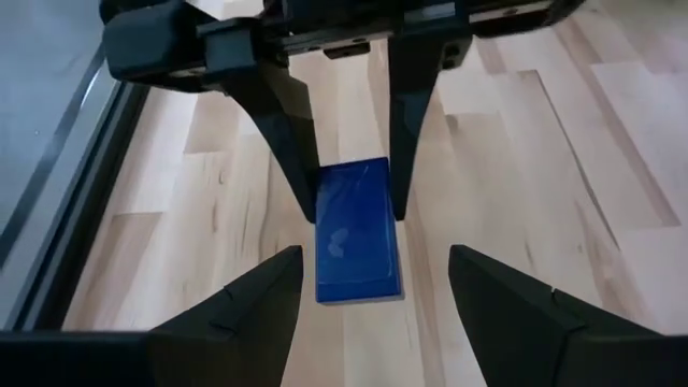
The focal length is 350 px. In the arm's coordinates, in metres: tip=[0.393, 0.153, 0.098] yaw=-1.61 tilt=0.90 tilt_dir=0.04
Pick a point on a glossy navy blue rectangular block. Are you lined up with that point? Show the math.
Glossy navy blue rectangular block: at (357, 261)
Where the gripper would land if lowered straight down: (382, 285)
Gap right in the picture: about -0.009 m
Gap up in the picture: about 0.010 m
Picture right, in the arm's axes = (cos(yaw), sin(yaw)) = (cos(-1.61), sin(-1.61)) = (-0.039, -0.999)
Picture up, in the arm's axes = (-sin(yaw), cos(yaw)) = (0.999, -0.039)
Move = gap right * picture right + gap up * picture up = -0.009 * (-0.039, -0.999) + 0.010 * (0.999, -0.039) = (0.010, 0.009) m
Goal = tip + move = (0.393, 0.153) + (0.010, 0.009) = (0.403, 0.162) m
Length of the move = sqrt(0.010^2 + 0.009^2) = 0.013 m
Lined up (within 0.02 m)? 0.013 < 0.02, so yes
